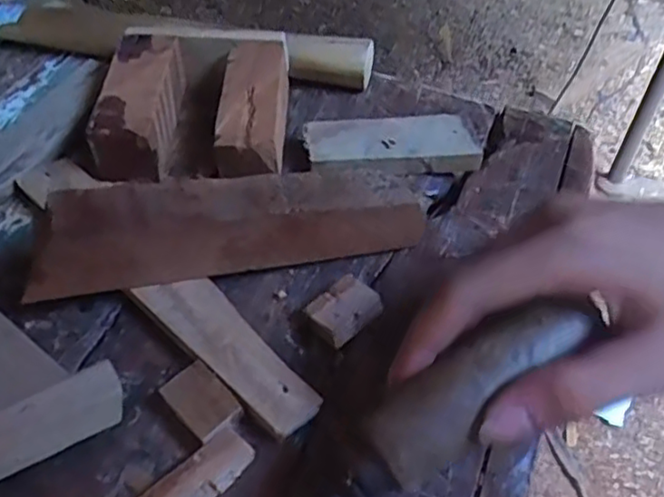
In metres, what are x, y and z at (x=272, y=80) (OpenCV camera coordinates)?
(-0.036, -0.101, 0.391)

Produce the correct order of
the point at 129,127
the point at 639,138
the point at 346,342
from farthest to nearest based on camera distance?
the point at 639,138 → the point at 129,127 → the point at 346,342

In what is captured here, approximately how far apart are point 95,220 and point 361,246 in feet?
0.429

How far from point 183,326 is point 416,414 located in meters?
0.125

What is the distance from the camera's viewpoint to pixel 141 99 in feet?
1.215

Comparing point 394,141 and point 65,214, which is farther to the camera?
point 394,141

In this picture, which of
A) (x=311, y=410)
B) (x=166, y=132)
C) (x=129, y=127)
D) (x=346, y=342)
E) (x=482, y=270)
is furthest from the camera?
(x=166, y=132)

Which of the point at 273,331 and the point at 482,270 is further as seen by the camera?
the point at 273,331

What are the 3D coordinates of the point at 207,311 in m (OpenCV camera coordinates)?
(-0.059, 0.030, 0.309)

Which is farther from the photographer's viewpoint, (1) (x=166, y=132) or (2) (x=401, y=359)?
(1) (x=166, y=132)

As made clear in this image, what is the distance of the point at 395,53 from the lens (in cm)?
242.4

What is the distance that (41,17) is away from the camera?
1.540ft

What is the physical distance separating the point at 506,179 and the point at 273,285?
15.7 centimetres

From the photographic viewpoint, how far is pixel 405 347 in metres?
0.247

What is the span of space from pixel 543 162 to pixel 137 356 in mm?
260

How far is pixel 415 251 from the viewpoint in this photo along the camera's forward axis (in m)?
0.345

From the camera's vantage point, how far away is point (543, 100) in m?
2.315

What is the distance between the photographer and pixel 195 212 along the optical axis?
301 millimetres

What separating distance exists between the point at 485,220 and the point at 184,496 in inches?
8.36

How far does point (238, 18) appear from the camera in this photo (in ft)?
9.141

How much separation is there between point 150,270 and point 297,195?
0.080 metres

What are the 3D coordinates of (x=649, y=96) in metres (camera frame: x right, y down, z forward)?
(1.080, -0.518, 2.215)

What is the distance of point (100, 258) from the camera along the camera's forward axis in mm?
299
